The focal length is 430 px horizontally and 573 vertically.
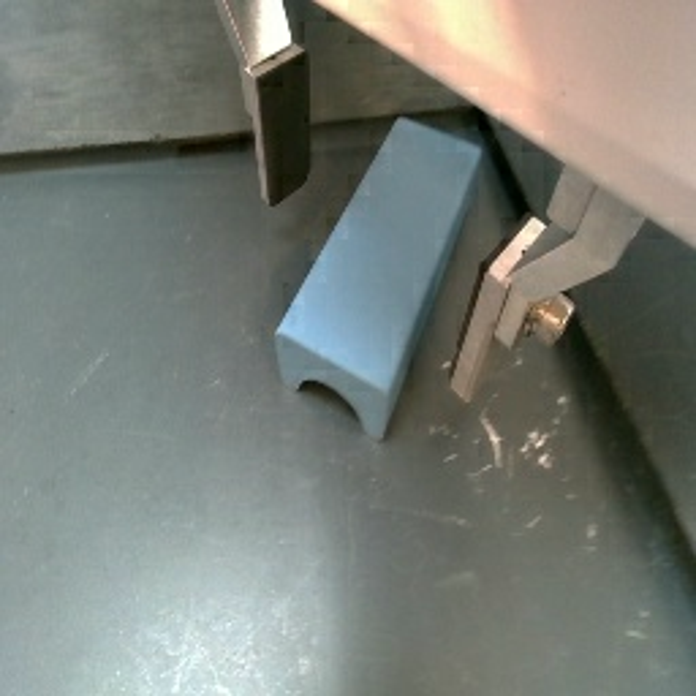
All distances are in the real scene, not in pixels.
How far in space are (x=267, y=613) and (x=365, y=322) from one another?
0.225 ft

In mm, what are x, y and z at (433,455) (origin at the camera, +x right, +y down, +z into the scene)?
(30, 25, 138)

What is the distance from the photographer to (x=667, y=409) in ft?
0.414

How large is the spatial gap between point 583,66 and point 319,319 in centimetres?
8.6

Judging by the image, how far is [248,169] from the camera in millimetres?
202

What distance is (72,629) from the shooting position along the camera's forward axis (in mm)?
113

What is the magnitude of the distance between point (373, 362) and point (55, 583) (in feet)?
0.333

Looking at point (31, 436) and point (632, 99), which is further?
point (31, 436)

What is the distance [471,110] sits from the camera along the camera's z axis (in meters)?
0.216

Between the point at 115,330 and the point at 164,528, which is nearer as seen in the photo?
the point at 164,528

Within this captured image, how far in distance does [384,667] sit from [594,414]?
0.310 ft

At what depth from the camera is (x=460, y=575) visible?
0.121 m

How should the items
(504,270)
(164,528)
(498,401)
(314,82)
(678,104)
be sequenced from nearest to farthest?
(678,104), (504,270), (164,528), (498,401), (314,82)

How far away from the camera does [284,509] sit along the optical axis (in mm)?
129

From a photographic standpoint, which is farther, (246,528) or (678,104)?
(246,528)

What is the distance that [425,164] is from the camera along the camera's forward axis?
16.9 cm

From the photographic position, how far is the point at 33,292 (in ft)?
0.546

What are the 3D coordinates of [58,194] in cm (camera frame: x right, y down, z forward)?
(-12.9, -5.4, 19.3)

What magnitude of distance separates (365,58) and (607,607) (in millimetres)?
191

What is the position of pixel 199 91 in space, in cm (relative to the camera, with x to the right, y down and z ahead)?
(-6.5, -9.1, 19.7)

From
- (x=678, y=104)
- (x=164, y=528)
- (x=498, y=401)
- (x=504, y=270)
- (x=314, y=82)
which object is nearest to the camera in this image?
(x=678, y=104)

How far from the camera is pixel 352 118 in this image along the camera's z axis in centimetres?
20.8

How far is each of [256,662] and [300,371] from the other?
0.207 ft
